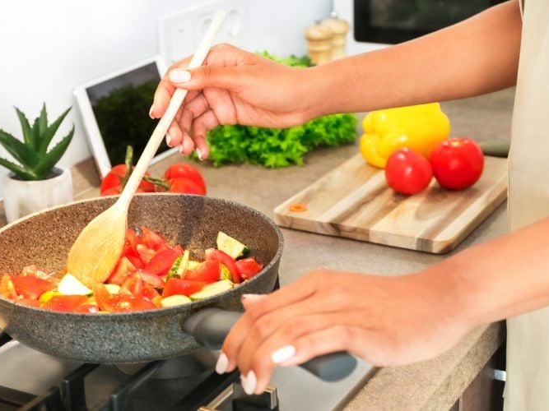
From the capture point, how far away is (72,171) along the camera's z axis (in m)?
1.52

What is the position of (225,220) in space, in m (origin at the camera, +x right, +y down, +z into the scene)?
(-0.06, 0.02, 1.10)

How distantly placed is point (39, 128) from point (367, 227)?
1.54 ft

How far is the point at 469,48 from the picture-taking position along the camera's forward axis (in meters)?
1.12

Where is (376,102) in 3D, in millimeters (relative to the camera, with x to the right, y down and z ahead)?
(125, -126, 1138)

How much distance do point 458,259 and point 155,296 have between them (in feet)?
1.34

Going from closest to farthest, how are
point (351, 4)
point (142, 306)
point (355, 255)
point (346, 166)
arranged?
1. point (142, 306)
2. point (355, 255)
3. point (346, 166)
4. point (351, 4)

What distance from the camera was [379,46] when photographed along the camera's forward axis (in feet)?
6.51

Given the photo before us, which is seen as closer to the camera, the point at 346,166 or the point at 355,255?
the point at 355,255

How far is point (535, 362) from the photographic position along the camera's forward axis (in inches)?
43.0

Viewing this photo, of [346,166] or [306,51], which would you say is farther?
[306,51]

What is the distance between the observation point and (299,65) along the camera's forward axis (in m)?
1.71

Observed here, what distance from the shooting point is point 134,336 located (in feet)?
2.71

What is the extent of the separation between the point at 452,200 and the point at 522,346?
0.34m

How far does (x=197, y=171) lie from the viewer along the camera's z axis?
141 centimetres

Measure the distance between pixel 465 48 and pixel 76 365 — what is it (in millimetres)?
581

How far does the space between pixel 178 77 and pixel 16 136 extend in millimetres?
461

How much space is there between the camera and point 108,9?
1.53m

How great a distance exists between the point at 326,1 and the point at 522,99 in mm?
1143

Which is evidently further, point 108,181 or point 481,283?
point 108,181

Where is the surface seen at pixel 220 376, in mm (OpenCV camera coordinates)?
(-54, 171, 930)

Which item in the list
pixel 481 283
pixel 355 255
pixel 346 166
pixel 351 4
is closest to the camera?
pixel 481 283

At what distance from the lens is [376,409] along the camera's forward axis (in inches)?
35.5
